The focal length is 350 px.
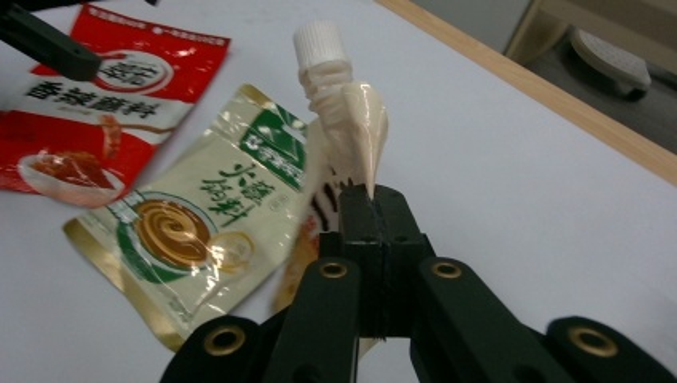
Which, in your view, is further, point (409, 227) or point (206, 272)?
point (206, 272)

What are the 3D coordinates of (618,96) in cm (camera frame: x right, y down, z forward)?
(122.7, -41.3, 150.4)

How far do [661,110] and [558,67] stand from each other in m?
0.446

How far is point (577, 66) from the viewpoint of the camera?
161.9 cm

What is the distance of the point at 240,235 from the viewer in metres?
0.232

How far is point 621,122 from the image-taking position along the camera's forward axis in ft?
4.581

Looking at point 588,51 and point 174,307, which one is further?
point 588,51

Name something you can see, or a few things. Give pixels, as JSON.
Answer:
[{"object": "spouted pouch", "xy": [344, 120]}]

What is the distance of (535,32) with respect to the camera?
1381 mm

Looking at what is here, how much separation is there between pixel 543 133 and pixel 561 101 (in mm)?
111

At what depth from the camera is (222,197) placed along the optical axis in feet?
0.816

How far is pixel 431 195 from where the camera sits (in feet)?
0.933

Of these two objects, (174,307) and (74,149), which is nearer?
(174,307)

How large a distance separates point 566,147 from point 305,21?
0.326 m

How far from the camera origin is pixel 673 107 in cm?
149.1

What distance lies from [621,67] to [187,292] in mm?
1889

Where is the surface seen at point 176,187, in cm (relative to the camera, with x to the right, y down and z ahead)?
(-11.3, -0.2, 24.3)

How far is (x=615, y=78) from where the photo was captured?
58.24 inches
